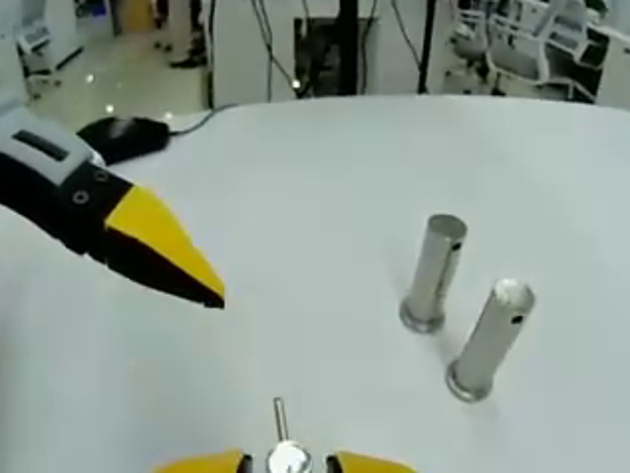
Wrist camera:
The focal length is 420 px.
what depth is the point at (146,406) at
(in inches) -> Maybe 7.0 inches.
how far between the point at (181,378) and the point at (420,241)
(in inches) -> ~7.0 inches
The point at (231,112): more than 9.1 inches from the lens or not? -> Yes
If you stretched a string from the point at (521,376) straight to the point at (102,277), how long would it be? (in inches) -> 10.1 inches or so.
Check: the point at (579,239) nearer than 6 inches to camera? -> No
the point at (521,376) or the point at (102,277) nearer to camera -> The point at (521,376).
Guess how far the point at (181,378) is from the lens. (in inches) -> 7.6 inches.
